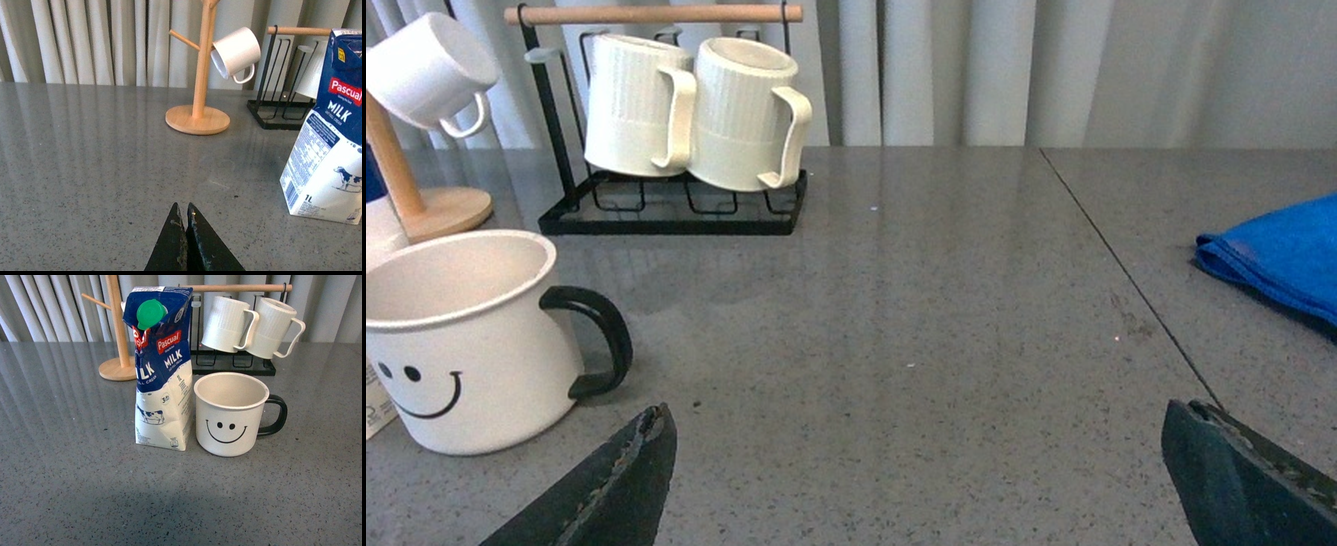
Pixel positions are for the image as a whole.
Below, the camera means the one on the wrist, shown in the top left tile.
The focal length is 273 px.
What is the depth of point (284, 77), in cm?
69.0
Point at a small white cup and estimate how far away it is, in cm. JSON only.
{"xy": [235, 54], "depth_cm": 45.6}
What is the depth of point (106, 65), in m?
0.718
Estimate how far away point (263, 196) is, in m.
0.348
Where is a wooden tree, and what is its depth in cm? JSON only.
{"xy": [199, 64], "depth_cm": 48.2}
